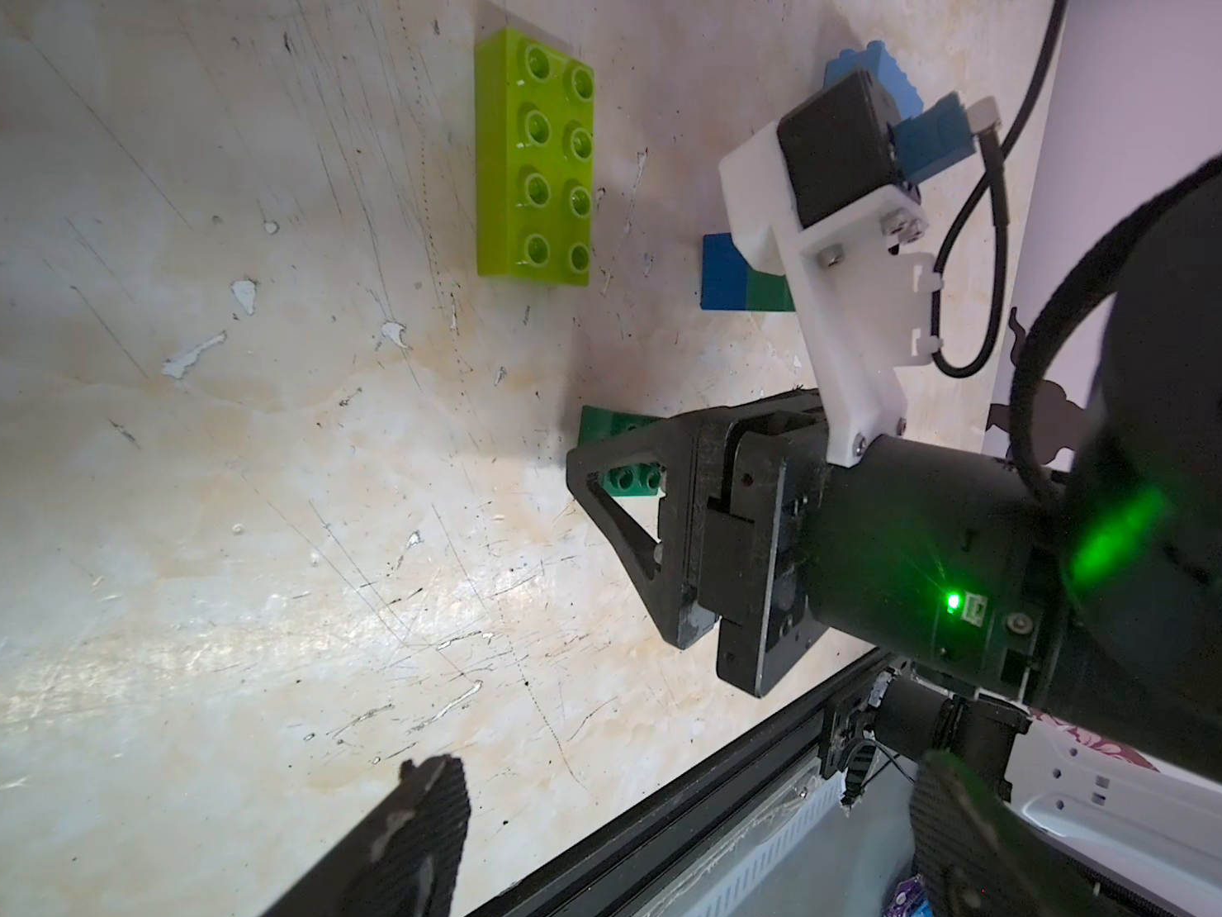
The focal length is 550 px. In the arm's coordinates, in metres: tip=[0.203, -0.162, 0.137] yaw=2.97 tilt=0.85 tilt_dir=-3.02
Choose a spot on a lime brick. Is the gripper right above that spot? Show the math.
Lime brick: pixel (530, 84)
Spot straight below the gripper: (392, 575)
Error right in the image ≈ 0.047 m
Error up in the image ≈ 0.137 m
Image right, in the arm's axes = (cos(yaw), sin(yaw)) = (cos(2.97), sin(2.97)) = (-0.985, 0.171)
Image up, in the arm's axes = (-sin(yaw), cos(yaw)) = (-0.171, -0.985)
Move = error right × image right + error up × image up = 0.047 × (-0.985, 0.171) + 0.137 × (-0.171, -0.985) = (-0.070, -0.127) m
Target = tip + move = (0.203, -0.162) + (-0.070, -0.127) = (0.133, -0.289) m
Length of the move = √((-0.070)² + (-0.127)²) = 0.145 m
Lined up (within 0.02 m)? 0.145 ≥ 0.02, so no
